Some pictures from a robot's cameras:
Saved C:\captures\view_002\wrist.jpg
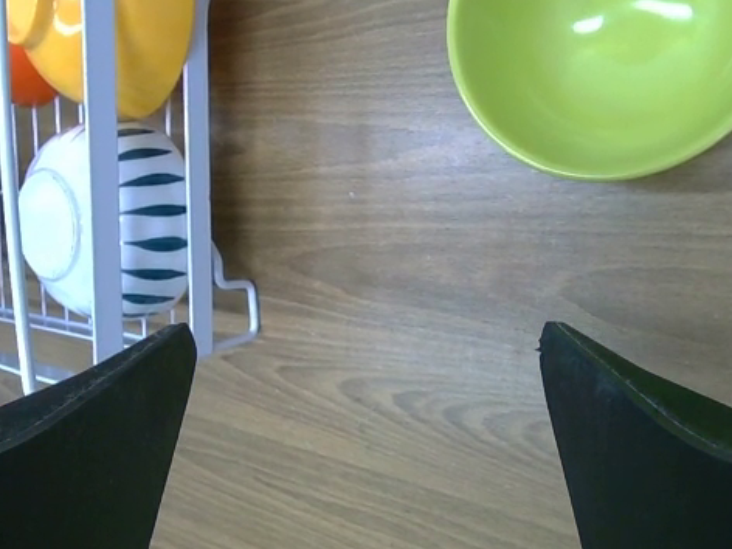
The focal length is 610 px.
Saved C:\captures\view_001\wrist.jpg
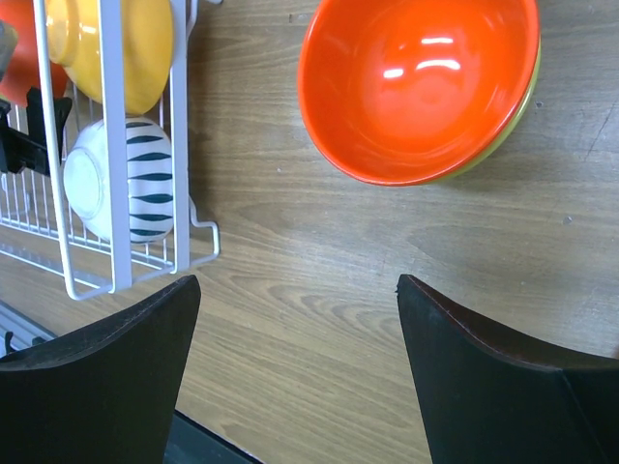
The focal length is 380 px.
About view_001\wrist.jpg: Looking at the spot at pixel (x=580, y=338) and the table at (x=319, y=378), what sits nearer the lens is the spot at pixel (x=580, y=338).
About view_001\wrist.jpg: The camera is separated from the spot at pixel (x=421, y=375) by 117 mm.
